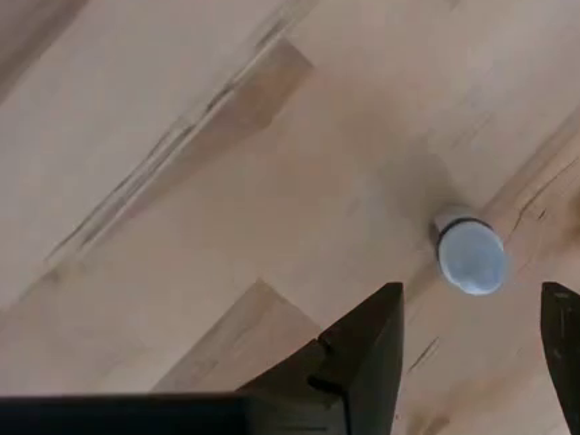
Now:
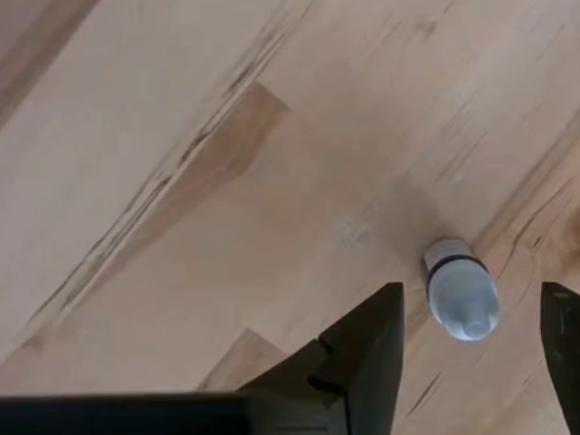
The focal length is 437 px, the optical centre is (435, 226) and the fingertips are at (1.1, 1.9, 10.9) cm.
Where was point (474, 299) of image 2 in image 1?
[483, 256]
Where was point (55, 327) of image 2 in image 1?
[76, 262]
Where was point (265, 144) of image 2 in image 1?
[289, 101]
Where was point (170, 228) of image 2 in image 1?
[190, 177]
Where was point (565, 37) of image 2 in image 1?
out of view
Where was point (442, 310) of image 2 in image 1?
[451, 266]
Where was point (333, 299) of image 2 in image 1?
[343, 256]
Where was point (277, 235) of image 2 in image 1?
[294, 191]
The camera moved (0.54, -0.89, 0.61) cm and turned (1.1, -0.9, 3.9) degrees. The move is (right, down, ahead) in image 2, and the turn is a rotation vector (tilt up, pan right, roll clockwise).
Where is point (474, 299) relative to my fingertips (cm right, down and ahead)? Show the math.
Match in image 1: (483, 256)
Lens distortion: small
Corrected for the turn = (483, 256) rotated by (-1.1, 0.9, -3.9) degrees = (492, 261)
Disparity in y = 261 - 299 = -38 px
Pixels from centre = 261 - 226 = 35 px
Depth = (focal length * move down - pixels from centre * move ahead) / disparity = (437 * (-0.89) - 35 * 0.61) / (-38) = (-388.93 - 21.35) / (-38) = -410.28 / (-38) = 10.8 cm
Right of the camera = (x - centre x) * depth / focal length = (474 - 435) * 10.8 / 437 = 1.0 cm
Down from the camera = (y - centre y) * depth / focal length = (299 - 226) * 10.8 / 437 = 1.8 cm
From the fingertips = (right, down, depth) - fingertips = (1.0, 1.8, 10.8) - (1.1, 1.9, 10.9) = (-0.1, -0.1, -0.1) cm
Is that point where the fingertips would close? yes
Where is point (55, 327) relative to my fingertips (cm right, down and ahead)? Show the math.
Match in image 1: (76, 262)
Lens distortion: small
Corrected for the turn = (76, 262) rotated by (-1.1, 0.9, -3.9) degrees = (90, 294)
Disparity in x = 90 - 55 = 35 px
Pixels from centre = 90 - 435 = -345 px
Depth = (focal length * move right - pixels from centre * move ahead) / disparity = (437 * 0.54 - (-345) * 0.61) / 35 = (235.98 - (-210.45)) / 35 = 446.43 / 35 = 12.8 cm
Right of the camera: about -11.3 cm
Down from the camera: about 3.0 cm
From the fingertips = (right, down, depth) - fingertips = (-11.3, 3.0, 12.8) - (1.1, 1.9, 10.9) = (-12.4, 1.1, 1.9) cm
Is that point where the fingertips would close? no
